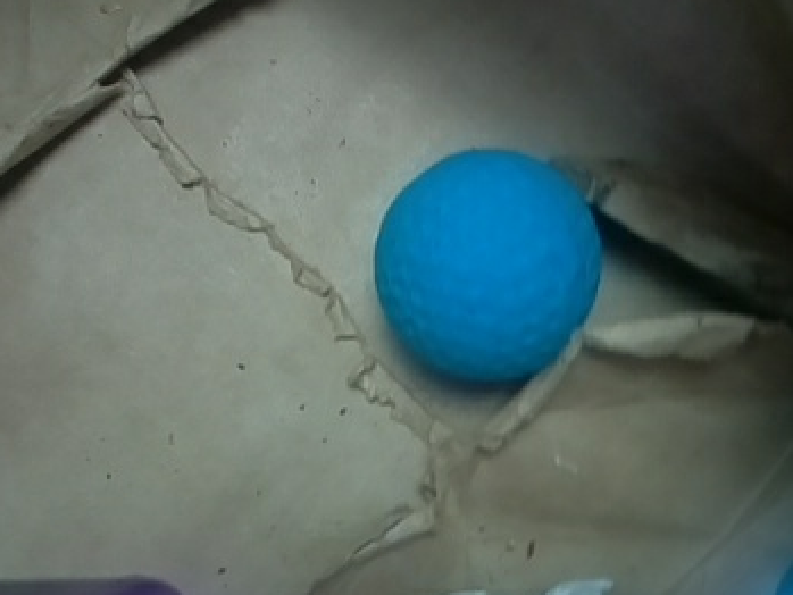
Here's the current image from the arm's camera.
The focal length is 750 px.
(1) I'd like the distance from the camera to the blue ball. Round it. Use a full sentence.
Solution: Looking through the camera, the blue ball is about 12 centimetres away.
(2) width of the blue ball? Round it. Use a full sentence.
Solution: Measured across, the blue ball comes to 4 centimetres.
